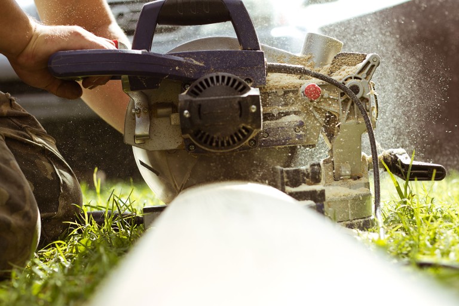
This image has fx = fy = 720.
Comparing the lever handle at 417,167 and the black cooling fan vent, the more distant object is the lever handle.
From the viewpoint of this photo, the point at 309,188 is 102.2 cm away.
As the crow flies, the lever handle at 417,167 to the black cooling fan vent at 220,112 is 38.9 cm.
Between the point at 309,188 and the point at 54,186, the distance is 43.1 cm.
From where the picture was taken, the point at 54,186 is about 117.7 cm away.
